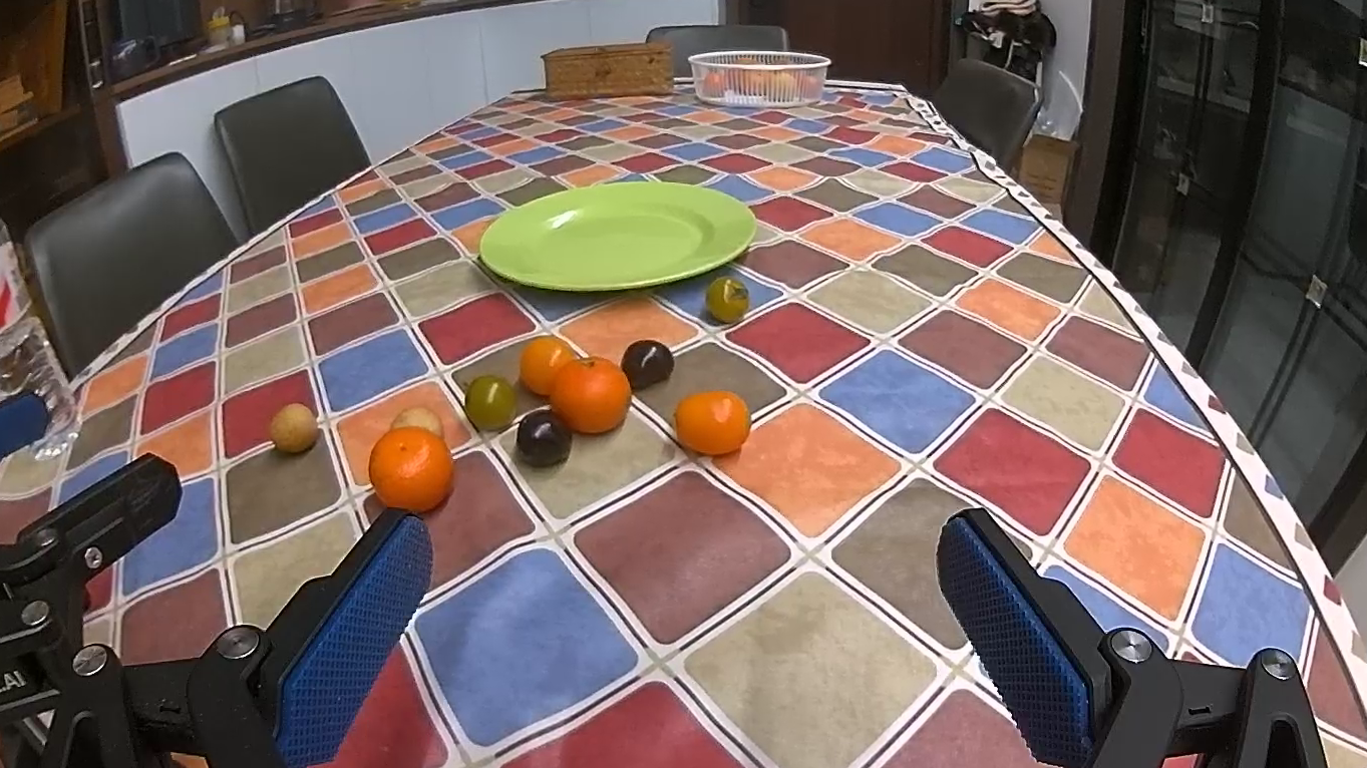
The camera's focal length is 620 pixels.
Identify the one closer to the camera: the green plate or the large orange mandarin at pixel (589, 399).
the large orange mandarin
In this image, is the large orange mandarin at pixel (589, 399) narrower than 0.88 inches? (Y/N)
N
depth check: the white basket vs the wicker box at pixel (601, 69), which is farther
the wicker box
